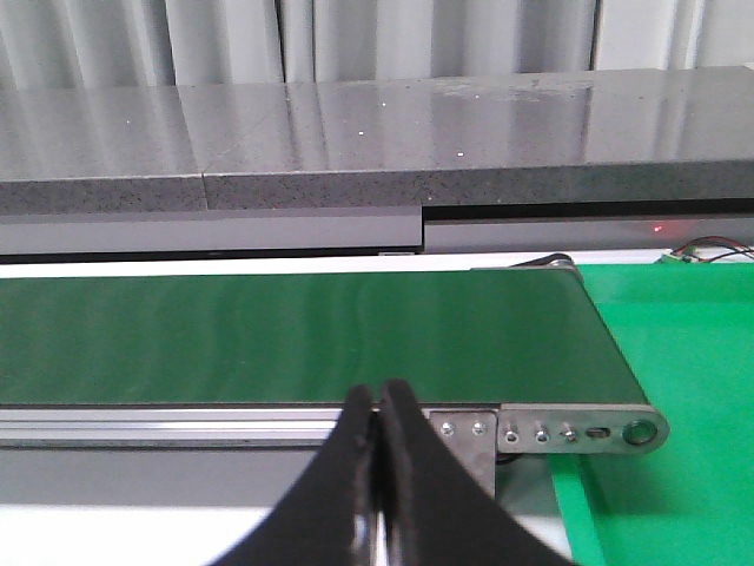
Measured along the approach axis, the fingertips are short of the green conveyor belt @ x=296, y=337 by 21.8 centimetres.
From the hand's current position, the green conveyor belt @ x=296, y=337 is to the left.
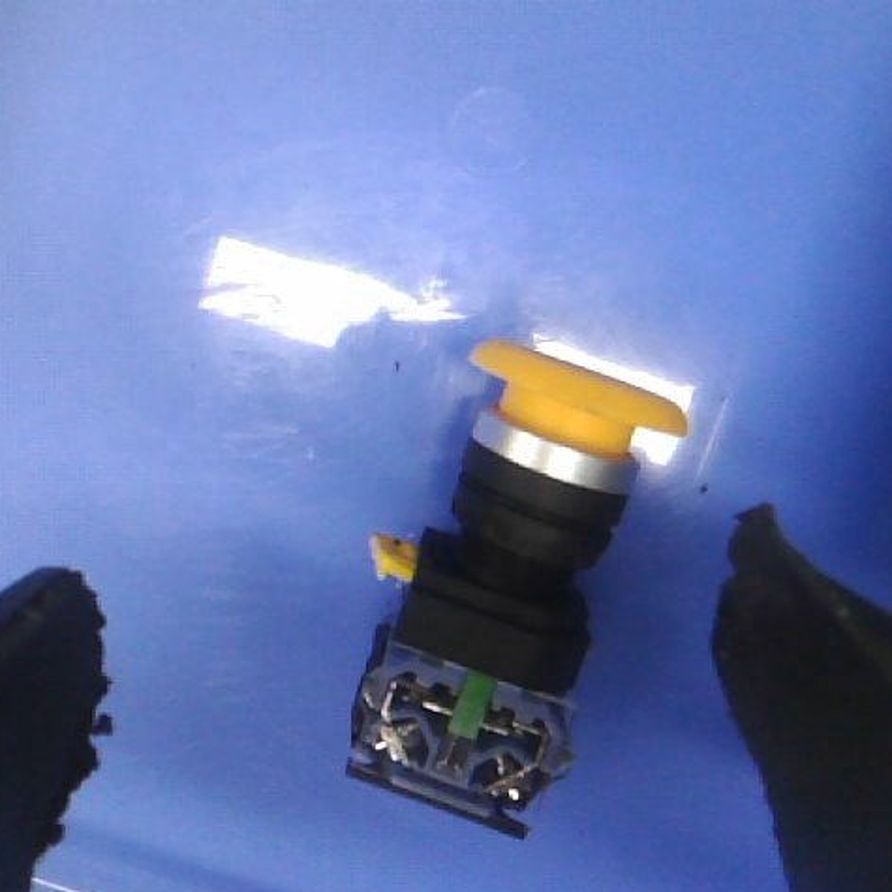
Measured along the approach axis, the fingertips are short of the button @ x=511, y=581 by 4.6 centimetres.
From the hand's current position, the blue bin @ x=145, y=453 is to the left.
